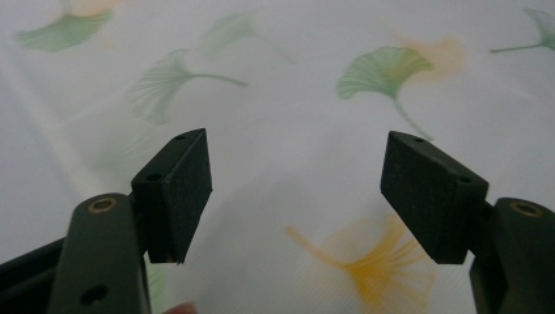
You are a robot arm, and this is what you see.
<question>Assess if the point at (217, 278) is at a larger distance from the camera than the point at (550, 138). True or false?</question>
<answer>False.</answer>
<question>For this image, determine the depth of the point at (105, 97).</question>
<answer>6.1 inches.</answer>
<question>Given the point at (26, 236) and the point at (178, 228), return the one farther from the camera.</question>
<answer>The point at (26, 236).</answer>
